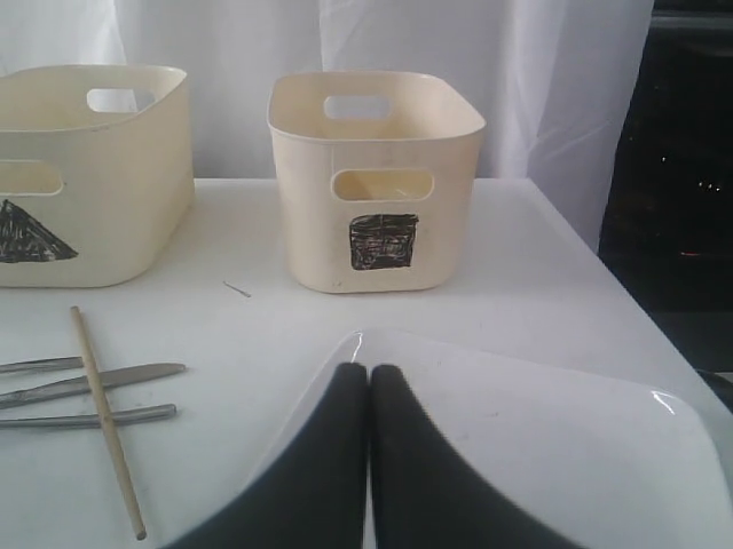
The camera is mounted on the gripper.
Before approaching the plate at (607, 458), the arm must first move 13.9 cm to the right and 14.8 cm down.
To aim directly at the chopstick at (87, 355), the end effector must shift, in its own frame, down.
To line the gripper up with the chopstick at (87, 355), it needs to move 18.6 cm to the left.
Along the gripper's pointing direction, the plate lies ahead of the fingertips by 15.8 cm.
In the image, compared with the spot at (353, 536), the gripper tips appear higher.
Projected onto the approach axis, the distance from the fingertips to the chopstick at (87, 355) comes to 24.2 cm.
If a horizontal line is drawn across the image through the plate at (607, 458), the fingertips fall above it.
